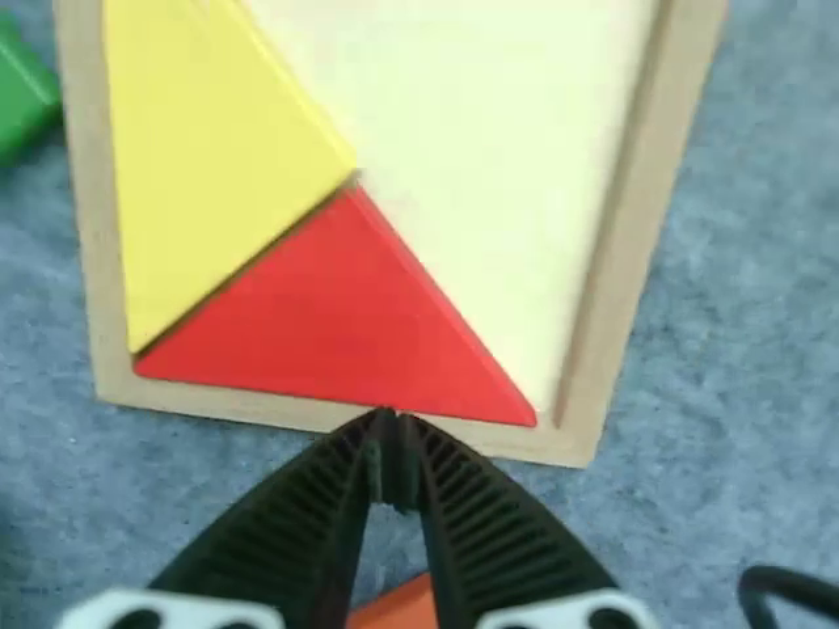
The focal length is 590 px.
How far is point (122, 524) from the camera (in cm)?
16.2
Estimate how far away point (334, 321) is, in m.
0.129
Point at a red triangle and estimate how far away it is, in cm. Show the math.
Pixel: (336, 315)
Edge pixels: (334, 400), (361, 192)
Span in pixels = sqrt((361 - 334)^2 + (400 - 192)^2) = 210 px
Actual span: about 4.8 cm
Depth = focal length * actual span / span in pixels = 590 * 4.8 / 210 = 13.5 cm
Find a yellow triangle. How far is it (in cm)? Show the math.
Pixel: (226, 153)
Edge pixels: (115, 176), (353, 157)
Span in pixels = sqrt((353 - 115)^2 + (176 - 157)^2) = 239 px
Actual span: about 4.8 cm
Depth = focal length * actual span / span in pixels = 590 * 4.8 / 239 = 11.8 cm
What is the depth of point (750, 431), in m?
0.145
